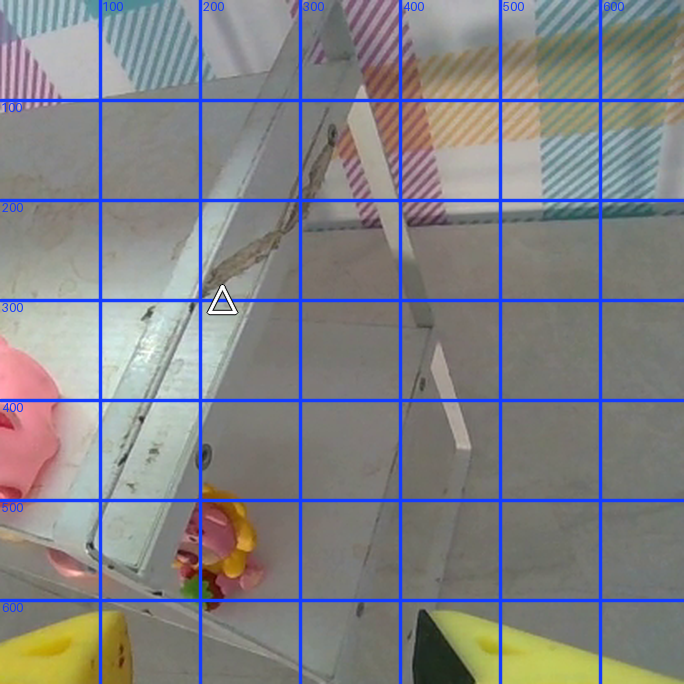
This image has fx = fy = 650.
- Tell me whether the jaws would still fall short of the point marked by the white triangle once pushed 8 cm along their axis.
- yes
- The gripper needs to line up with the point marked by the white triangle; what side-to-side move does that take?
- That's 1.4 cm left.
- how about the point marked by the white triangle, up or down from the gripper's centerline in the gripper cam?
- Needs to go up.
